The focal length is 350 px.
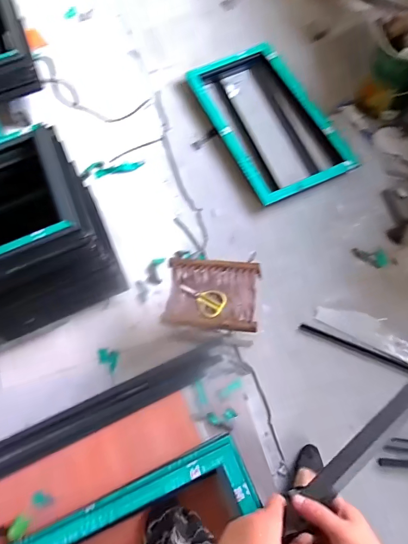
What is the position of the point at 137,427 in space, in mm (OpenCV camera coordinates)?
(-248, 584, 1302)

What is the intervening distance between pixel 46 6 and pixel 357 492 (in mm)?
2976

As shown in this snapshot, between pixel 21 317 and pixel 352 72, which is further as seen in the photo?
pixel 352 72

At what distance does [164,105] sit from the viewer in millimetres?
1833

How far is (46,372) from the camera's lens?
139.7 centimetres

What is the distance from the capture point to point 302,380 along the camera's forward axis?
54.70 inches

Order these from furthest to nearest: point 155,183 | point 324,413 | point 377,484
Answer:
point 155,183
point 324,413
point 377,484

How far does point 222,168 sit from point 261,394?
1018mm

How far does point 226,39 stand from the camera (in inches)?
84.96

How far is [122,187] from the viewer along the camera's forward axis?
1634 millimetres

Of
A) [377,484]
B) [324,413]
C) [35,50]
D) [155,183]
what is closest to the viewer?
[377,484]

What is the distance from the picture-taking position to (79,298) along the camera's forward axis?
1412mm

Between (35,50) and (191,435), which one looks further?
(35,50)

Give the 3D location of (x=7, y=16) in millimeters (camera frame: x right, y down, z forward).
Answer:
(-990, -1286, 1744)

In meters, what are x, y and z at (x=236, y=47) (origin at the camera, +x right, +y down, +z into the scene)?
(0.204, -1.394, 2.151)

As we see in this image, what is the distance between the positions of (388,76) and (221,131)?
0.774 m

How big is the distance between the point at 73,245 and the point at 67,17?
1913 millimetres

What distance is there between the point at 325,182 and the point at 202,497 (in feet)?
4.477

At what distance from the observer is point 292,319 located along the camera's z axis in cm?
142.6

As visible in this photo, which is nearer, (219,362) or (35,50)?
(219,362)

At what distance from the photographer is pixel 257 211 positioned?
5.180 feet

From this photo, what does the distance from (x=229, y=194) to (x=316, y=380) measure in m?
0.881

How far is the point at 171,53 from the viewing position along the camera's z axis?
2.091 meters
